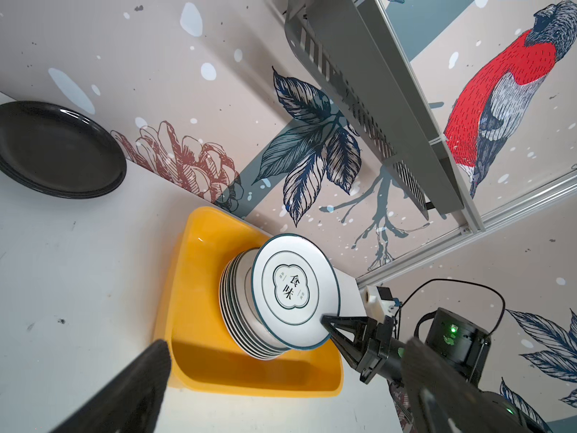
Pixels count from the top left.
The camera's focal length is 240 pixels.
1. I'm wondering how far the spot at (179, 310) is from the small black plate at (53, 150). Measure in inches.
Approximately 11 inches.
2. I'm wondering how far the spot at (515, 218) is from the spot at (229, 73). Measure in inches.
Approximately 33 inches.
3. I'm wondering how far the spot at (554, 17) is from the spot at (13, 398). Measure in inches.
Approximately 32 inches.
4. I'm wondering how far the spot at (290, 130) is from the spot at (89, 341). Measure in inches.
Approximately 16 inches.
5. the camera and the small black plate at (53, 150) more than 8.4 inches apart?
Yes.
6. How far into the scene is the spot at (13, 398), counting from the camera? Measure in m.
I'd estimate 0.21 meters.
